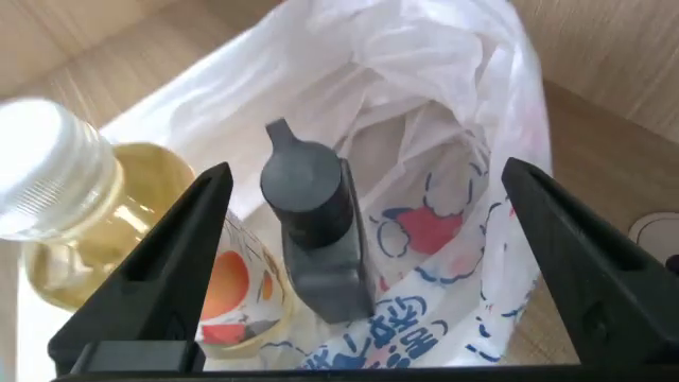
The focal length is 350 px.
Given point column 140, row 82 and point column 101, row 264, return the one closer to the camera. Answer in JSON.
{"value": "point column 101, row 264"}
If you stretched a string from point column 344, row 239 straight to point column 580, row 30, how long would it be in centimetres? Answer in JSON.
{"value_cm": 21.9}
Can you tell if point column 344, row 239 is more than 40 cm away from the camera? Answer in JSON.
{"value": false}
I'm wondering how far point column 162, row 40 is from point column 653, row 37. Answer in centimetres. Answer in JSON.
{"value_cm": 48.0}
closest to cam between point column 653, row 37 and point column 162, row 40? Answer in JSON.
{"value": "point column 653, row 37"}
